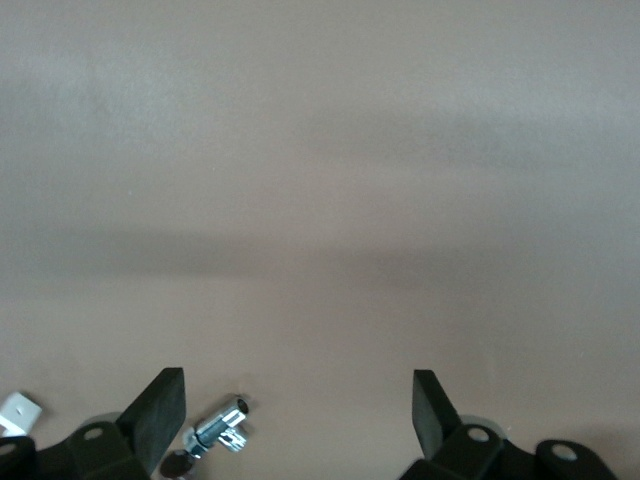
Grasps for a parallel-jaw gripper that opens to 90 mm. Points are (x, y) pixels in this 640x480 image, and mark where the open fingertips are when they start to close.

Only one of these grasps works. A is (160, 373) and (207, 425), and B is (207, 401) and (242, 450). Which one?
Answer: B

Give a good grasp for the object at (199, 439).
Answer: [[202, 405], [246, 449]]

